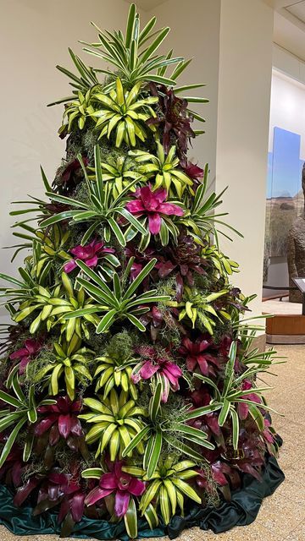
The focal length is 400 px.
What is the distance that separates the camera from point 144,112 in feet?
6.25

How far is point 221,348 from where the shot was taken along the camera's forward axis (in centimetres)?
197

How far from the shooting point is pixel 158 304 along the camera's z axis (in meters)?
1.76

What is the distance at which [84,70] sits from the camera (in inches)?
80.2

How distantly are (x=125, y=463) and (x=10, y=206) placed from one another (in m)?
1.94

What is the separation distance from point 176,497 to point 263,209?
276 cm

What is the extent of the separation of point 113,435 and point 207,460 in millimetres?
496

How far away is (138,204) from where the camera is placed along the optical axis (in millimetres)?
1789

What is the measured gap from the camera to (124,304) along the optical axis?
5.61 feet

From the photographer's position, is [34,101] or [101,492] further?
[34,101]

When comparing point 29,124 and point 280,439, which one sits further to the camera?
point 29,124

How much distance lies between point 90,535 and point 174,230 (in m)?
1.34

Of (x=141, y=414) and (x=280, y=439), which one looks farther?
(x=280, y=439)

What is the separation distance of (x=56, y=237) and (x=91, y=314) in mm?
460

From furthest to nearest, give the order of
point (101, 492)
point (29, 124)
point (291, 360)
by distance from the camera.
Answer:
point (291, 360), point (29, 124), point (101, 492)

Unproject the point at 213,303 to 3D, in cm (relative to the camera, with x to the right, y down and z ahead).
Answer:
(30, 16, 195)

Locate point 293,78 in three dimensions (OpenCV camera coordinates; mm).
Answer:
(1884, -2574, 5348)

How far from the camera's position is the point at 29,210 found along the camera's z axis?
2.00 m

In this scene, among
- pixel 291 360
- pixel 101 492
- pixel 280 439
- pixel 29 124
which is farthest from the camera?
pixel 291 360

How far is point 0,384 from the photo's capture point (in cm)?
196

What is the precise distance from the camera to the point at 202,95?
10.6ft

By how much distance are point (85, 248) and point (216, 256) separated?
722mm

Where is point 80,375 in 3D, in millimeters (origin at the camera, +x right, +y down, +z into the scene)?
(-306, 451, 1711)
